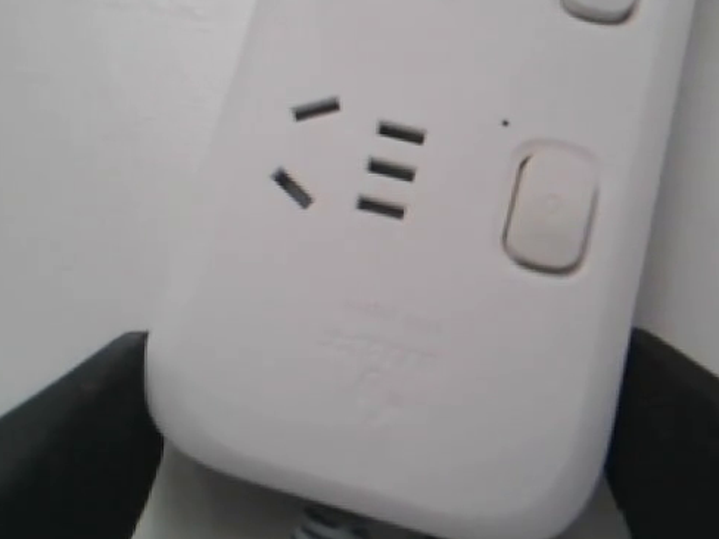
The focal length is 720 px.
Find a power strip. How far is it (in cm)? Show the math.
Pixel: (391, 333)
Edges: (212, 147), (647, 232)
Size in the image = √((647 - 212)² + (232 - 147)²) = 443 px
Physical size ≈ 6.9 cm
Distance = focal length · physical size / size in the image = 720 · 6.9 / 443 = 11.2 cm
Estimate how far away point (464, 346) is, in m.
0.104
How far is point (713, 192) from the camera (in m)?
0.141
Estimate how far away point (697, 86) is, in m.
0.145
